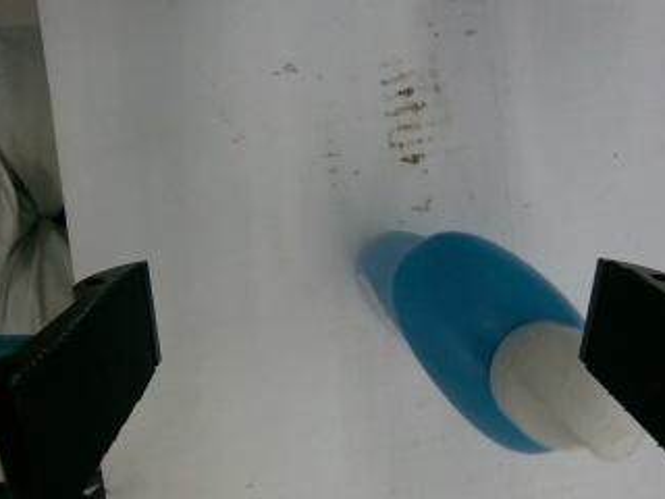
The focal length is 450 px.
* **gripper opening for the bottle:** 50 mm.
* **the bottle distance from lens:** 140 mm.
* **the bottle max extent:** 81 mm.
